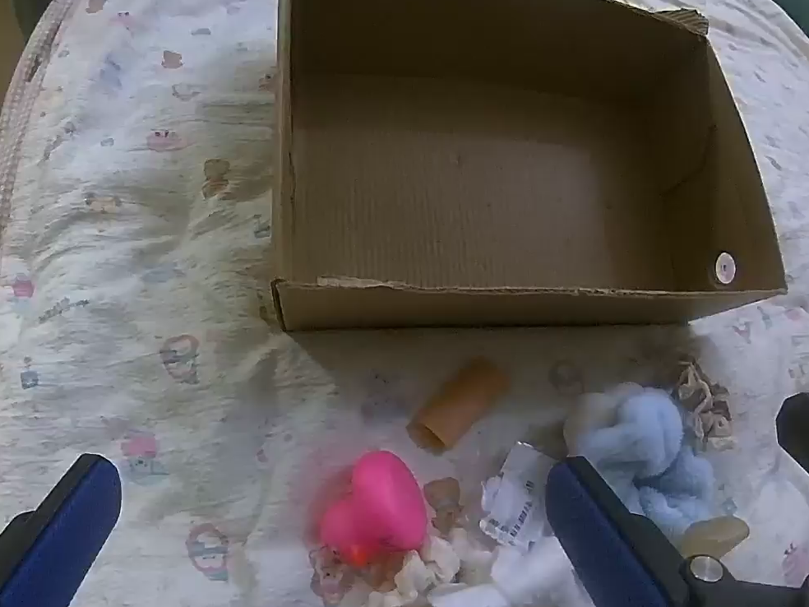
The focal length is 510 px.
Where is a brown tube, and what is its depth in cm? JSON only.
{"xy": [459, 404], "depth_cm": 24.1}
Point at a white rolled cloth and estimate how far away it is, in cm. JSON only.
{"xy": [496, 605], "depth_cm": 15.6}
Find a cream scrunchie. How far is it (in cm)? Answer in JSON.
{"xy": [405, 589], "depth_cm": 17.0}
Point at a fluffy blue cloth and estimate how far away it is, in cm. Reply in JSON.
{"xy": [652, 449], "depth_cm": 18.2}
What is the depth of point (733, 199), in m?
0.24
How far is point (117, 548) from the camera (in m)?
0.20
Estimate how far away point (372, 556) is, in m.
0.19
